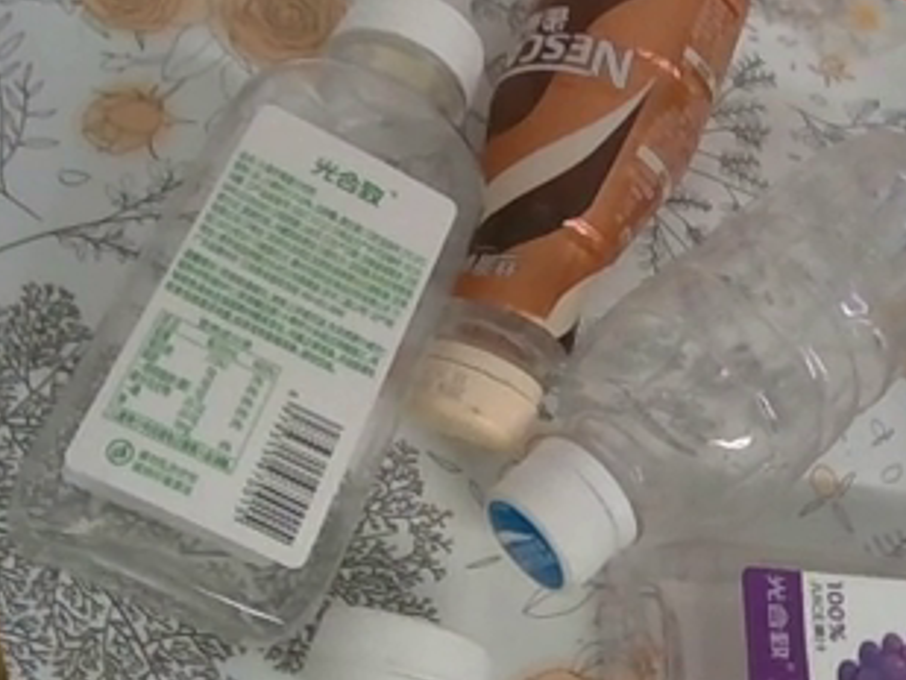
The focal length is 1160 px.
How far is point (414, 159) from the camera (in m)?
0.278
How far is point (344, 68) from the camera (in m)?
0.281
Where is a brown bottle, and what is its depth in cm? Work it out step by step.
Location: (614, 71)
Edge pixels: (491, 122), (664, 196)
Size in pixels = sqrt((664 - 491)^2 + (196 - 122)^2) = 188 px
Actual size ≈ 4.9 cm
Depth = focal length * actual size / size in pixels = 1160 * 4.9 / 188 = 30.2 cm
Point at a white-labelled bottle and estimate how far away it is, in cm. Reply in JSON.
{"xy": [197, 473], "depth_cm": 23.1}
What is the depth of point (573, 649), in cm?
29.3
